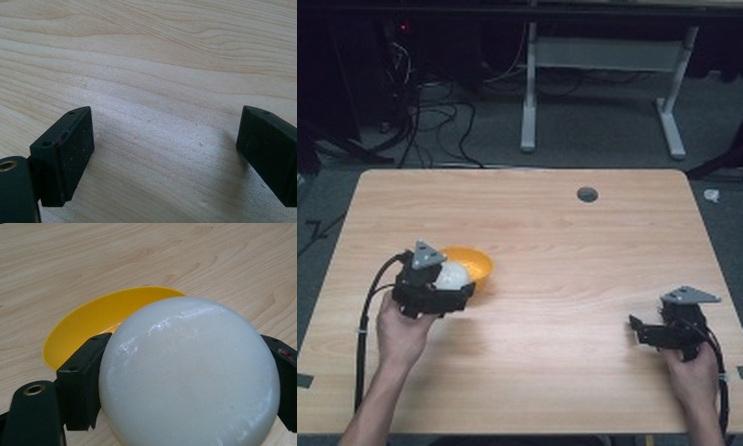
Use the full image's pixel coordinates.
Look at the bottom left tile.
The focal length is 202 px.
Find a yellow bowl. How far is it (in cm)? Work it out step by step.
Position in the image: (92, 322)
Opposite edges: (41, 353), (157, 286)
Size in pixels = sqrt((157 - 41)^2 + (353 - 286)^2) = 134 px
Real size ≈ 10.9 cm
Depth = focal length * real size / size in pixels = 202 * 10.9 / 134 = 16.4 cm
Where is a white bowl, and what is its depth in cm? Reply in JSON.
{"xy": [189, 373], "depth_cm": 6.8}
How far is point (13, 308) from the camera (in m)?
0.24
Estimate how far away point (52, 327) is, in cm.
22.4
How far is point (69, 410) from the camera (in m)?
0.07
